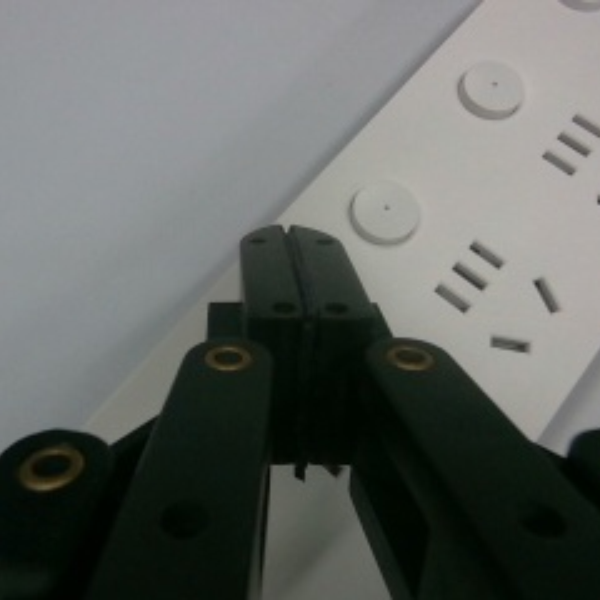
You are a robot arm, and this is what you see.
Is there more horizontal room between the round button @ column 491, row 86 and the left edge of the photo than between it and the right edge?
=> Yes.
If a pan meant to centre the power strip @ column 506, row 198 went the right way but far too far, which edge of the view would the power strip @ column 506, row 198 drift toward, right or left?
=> Left.
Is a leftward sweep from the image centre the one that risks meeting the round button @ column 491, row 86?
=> No.
